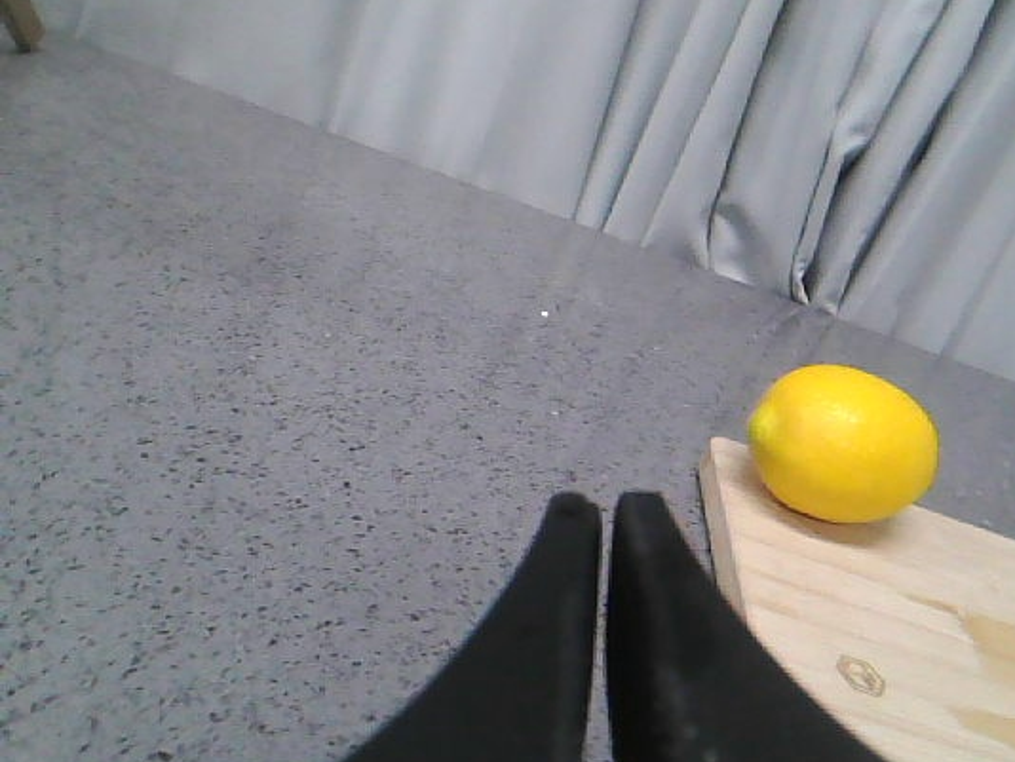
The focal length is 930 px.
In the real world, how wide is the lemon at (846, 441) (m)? Around 0.080 m
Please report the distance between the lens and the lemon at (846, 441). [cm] Around 35.8 cm
